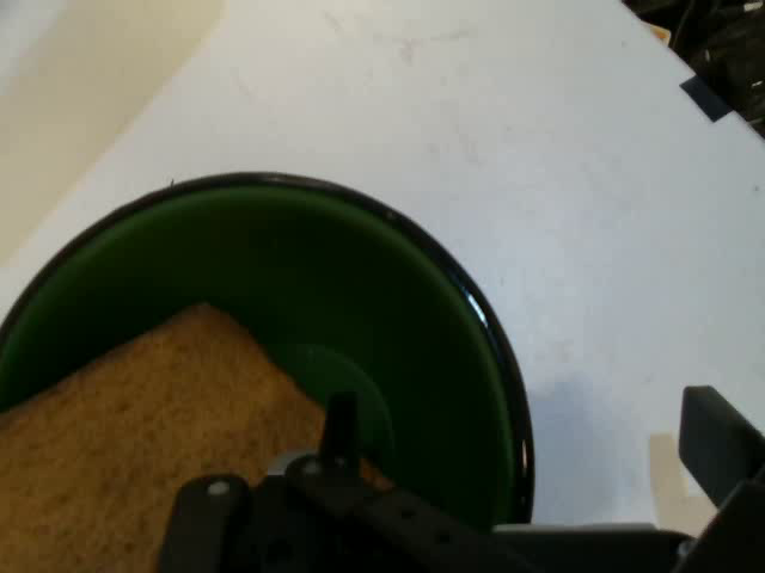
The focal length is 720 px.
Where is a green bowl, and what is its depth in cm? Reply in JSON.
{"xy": [356, 303], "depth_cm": 22.7}
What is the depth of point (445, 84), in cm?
26.2
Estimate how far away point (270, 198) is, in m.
0.206
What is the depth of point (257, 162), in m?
0.267
